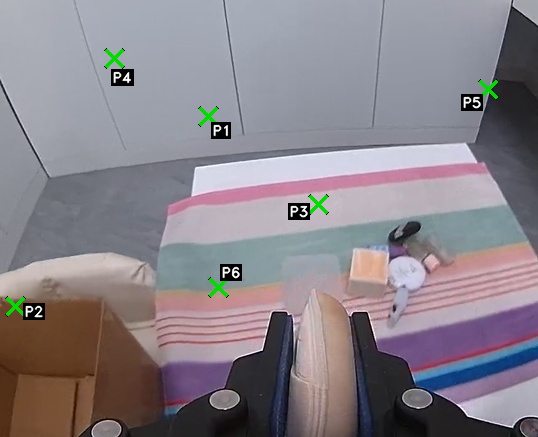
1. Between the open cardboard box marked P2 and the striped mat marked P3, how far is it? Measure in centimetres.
My estimate is 48.4 centimeters.
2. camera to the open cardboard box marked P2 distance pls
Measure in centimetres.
Maybe 36.9 centimeters.
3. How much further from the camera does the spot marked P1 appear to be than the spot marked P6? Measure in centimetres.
Approximately 78.1 centimeters.
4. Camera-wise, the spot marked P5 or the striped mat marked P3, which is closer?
The striped mat marked P3.
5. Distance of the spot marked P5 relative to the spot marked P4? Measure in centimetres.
roughly 132.2 centimeters
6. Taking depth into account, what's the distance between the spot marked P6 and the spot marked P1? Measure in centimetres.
Best guess: 92.0 centimeters.
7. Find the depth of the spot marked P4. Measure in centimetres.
I'd estimate 115.1 centimeters.
